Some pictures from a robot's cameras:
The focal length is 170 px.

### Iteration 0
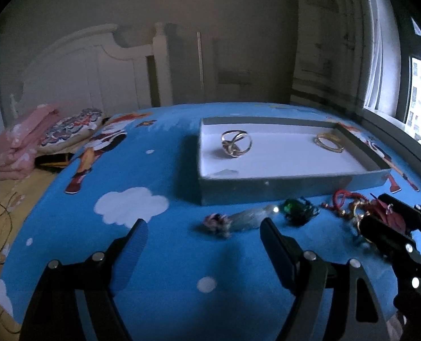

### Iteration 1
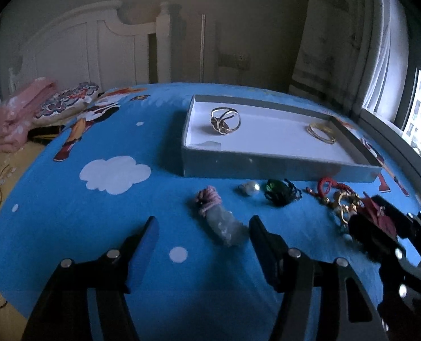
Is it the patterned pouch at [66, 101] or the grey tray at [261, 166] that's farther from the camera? the patterned pouch
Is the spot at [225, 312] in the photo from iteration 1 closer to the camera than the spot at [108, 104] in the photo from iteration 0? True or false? true
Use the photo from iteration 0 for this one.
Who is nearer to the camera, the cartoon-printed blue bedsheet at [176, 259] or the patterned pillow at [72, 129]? the cartoon-printed blue bedsheet
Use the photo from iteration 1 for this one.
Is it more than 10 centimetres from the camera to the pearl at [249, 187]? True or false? true
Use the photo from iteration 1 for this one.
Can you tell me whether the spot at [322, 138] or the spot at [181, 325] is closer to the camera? the spot at [181, 325]
